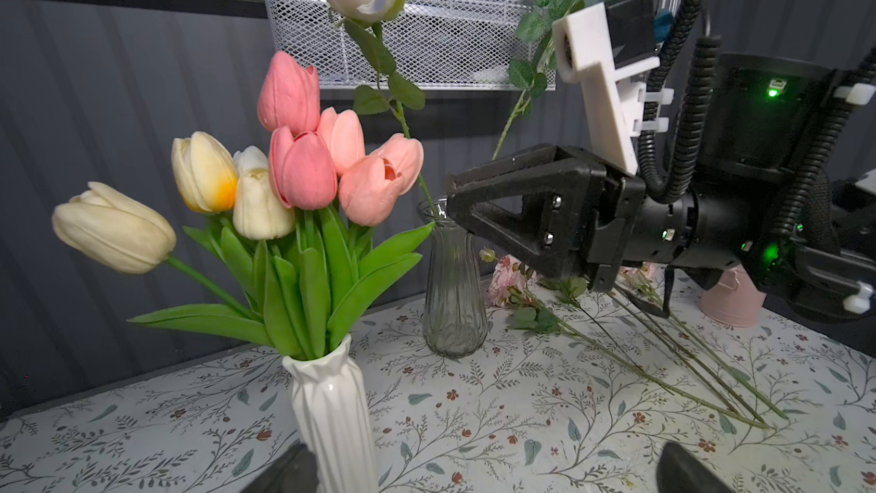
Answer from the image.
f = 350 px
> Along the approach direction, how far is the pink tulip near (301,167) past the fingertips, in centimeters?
Around 13.7 centimeters
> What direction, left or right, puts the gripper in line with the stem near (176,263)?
Left
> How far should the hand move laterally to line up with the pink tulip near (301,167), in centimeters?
Left by 10.3 centimeters
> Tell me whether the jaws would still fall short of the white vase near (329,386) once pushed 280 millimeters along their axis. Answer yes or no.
No
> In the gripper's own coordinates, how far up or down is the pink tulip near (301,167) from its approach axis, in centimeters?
Up by 4.3 centimeters
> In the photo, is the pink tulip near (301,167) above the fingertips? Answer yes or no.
Yes
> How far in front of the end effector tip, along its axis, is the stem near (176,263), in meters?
Around 0.120 meters
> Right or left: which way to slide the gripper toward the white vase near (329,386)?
Left
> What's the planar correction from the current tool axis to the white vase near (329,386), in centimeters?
Left by 12.2 centimeters and down by 12.0 centimeters
